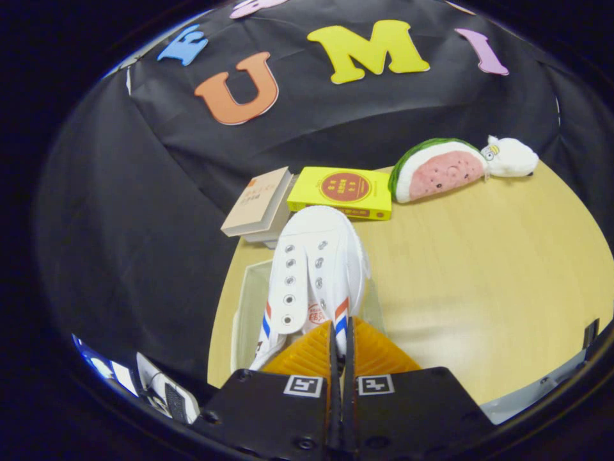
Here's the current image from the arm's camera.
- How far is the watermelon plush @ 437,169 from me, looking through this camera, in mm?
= 402
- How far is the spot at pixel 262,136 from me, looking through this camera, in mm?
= 685
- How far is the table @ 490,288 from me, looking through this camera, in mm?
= 250
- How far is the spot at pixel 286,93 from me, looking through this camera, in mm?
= 550
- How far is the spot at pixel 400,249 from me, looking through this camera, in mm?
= 423
